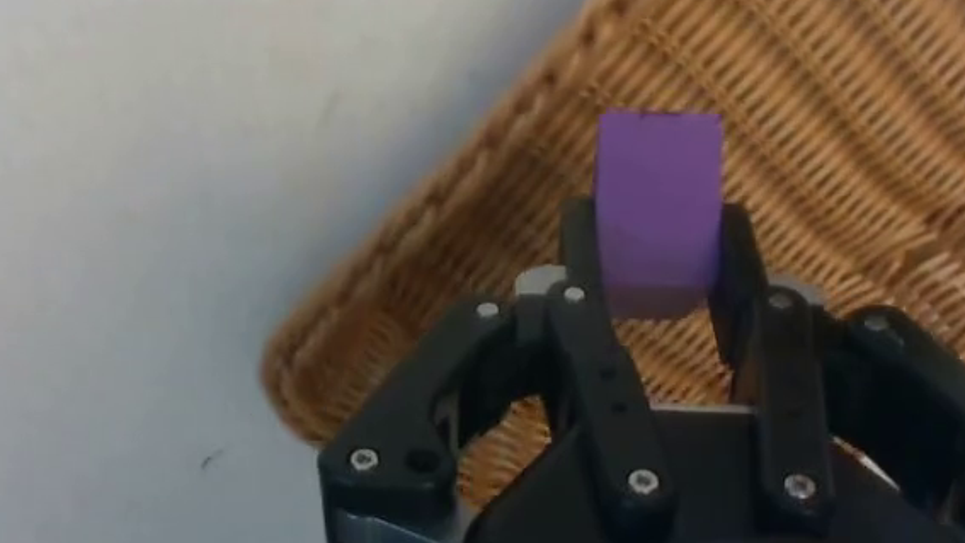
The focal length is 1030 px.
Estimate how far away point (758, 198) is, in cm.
36.0
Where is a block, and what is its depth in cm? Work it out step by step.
Pixel: (657, 208)
Opposite edges: (596, 215), (720, 215)
Size in the image = 720 - 596 = 124 px
Physical size ≈ 2.6 cm
Depth = focal length * physical size / size in the image = 1030 * 2.6 / 124 = 21.6 cm
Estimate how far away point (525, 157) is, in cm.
35.0
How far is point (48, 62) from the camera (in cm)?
34.2
